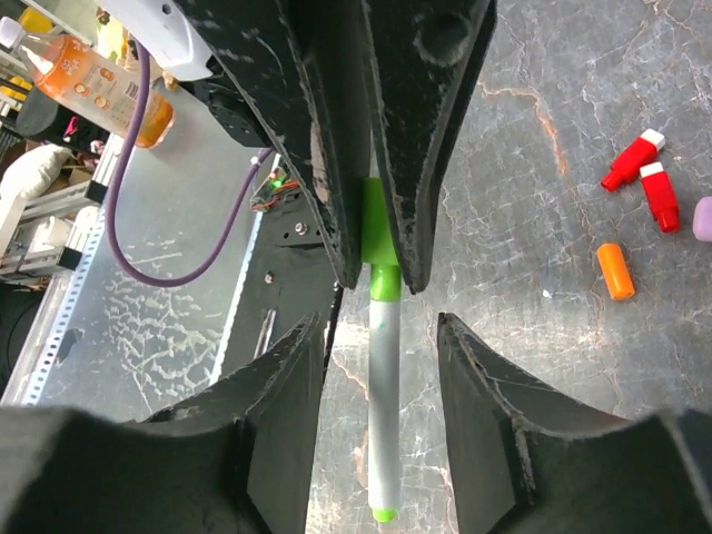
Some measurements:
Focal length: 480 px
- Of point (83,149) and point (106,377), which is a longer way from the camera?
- point (83,149)
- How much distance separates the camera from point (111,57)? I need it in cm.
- around 72.5 cm
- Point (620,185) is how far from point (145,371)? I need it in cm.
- around 46.7 cm
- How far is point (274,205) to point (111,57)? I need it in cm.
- around 45.3 cm
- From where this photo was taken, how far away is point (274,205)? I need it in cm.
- around 47.0 cm
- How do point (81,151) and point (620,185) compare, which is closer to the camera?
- point (620,185)
